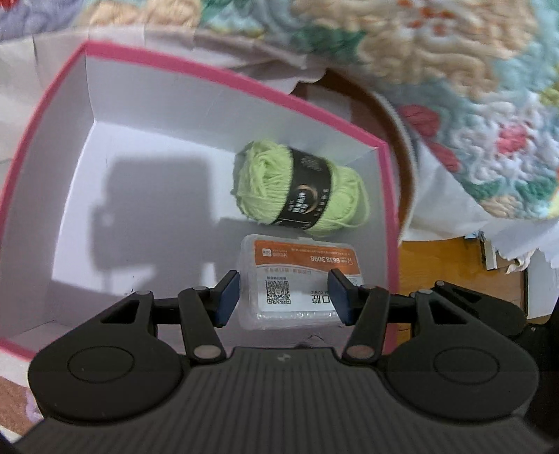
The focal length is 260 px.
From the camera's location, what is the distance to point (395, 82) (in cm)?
19.0

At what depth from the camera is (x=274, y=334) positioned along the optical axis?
0.234 metres

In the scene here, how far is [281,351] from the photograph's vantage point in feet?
0.197

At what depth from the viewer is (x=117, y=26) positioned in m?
0.134

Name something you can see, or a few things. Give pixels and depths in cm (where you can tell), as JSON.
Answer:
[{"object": "pink-rimmed white cardboard box", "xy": [216, 75], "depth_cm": 16.5}, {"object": "black band", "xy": [301, 185]}, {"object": "orange-and-white label", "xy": [297, 279], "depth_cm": 15.5}]

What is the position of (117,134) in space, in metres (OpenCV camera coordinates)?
(-0.162, -0.080, 0.213)

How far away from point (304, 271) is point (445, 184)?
0.736ft

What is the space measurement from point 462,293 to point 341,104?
0.754 feet

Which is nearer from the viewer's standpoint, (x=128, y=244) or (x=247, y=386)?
(x=247, y=386)

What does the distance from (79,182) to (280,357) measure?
235mm

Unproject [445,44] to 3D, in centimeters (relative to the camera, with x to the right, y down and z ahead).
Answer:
(11.4, -11.9, 12.5)

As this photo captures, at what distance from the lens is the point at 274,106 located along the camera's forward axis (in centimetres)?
19.6

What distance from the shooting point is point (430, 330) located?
62 mm

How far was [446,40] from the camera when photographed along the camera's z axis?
0.399 ft

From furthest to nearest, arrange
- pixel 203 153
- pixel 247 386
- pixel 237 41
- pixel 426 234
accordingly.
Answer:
pixel 426 234, pixel 203 153, pixel 237 41, pixel 247 386

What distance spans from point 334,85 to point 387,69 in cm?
8.5

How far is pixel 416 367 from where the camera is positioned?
48 millimetres

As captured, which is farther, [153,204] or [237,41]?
[153,204]
